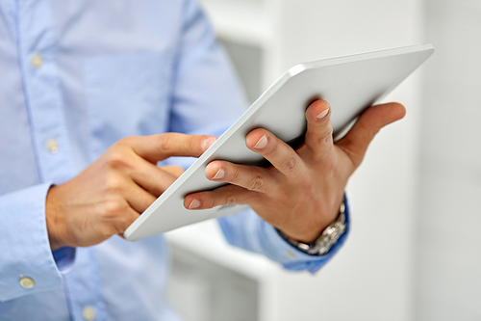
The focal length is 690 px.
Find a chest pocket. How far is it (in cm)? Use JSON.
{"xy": [126, 96], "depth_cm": 70.5}
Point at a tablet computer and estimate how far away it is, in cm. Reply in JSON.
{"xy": [283, 122], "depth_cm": 46.8}
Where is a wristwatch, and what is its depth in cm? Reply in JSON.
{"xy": [323, 237], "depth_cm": 62.1}
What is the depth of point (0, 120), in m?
0.62
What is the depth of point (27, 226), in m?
0.55
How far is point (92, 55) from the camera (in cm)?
68.3
